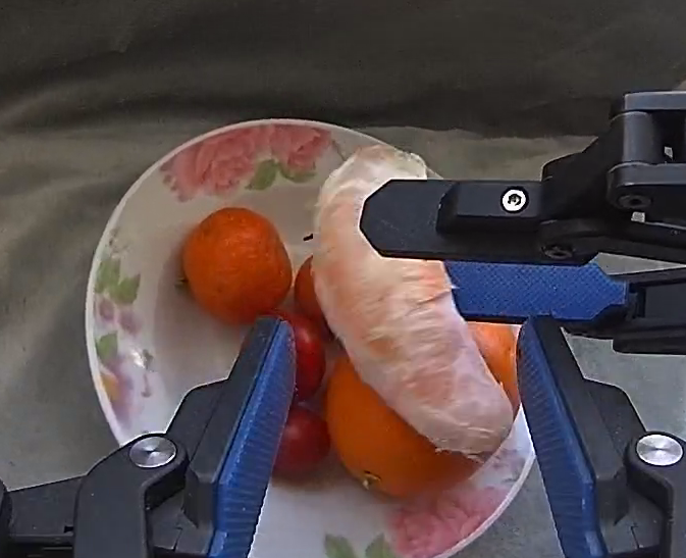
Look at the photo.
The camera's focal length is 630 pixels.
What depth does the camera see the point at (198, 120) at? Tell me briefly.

The depth is 28.1 cm.

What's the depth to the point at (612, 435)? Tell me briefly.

8.3 cm, roughly.

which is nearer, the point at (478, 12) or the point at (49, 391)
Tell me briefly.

The point at (49, 391), it seems.

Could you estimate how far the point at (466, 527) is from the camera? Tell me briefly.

It's about 20.6 cm away.

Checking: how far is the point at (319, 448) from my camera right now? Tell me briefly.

Roughly 20.8 cm from the viewpoint.

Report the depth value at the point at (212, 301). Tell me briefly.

21.4 cm.

